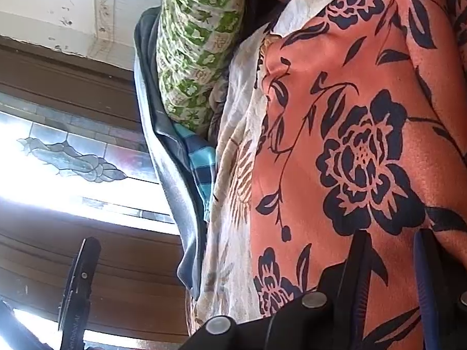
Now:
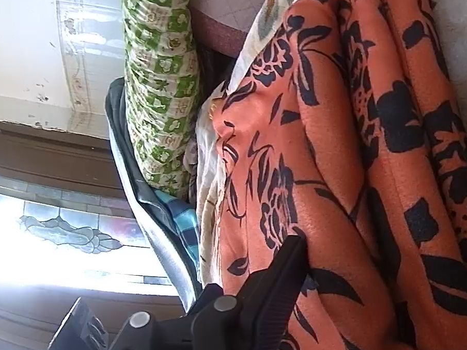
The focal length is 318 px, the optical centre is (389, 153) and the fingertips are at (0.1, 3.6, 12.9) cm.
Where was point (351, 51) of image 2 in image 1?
[458, 7]
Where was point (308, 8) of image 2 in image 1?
out of view
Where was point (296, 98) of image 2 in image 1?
[405, 40]
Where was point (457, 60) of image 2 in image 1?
out of view
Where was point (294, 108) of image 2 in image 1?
[400, 49]
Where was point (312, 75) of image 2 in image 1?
[428, 20]
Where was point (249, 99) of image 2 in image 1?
[319, 39]
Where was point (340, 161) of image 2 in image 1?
[456, 104]
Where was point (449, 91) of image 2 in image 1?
out of view
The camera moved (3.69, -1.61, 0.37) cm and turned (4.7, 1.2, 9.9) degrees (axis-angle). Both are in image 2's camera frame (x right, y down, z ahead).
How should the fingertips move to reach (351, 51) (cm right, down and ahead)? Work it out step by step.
In image 1: (458, 7)
Lens distortion: too large to triangulate
Depth ≈ 13.4 cm
Right of the camera ≈ -1.7 cm
Down from the camera ≈ -4.5 cm
Offset = (right, down, depth) − fingertips = (-1.7, -4.5, 13.4) − (0.1, 3.6, 12.9) = (-1.8, -8.1, 0.5) cm
Between the fingers? no
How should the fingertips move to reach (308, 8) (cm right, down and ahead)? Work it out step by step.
In image 1: out of view, so can't triangulate
Depth ≈ 14.5 cm
Right of the camera ≈ -4.1 cm
Down from the camera ≈ -7.4 cm
Offset = (right, down, depth) − fingertips = (-4.1, -7.4, 14.5) − (0.1, 3.6, 12.9) = (-4.2, -11.0, 1.6) cm
Between the fingers? no
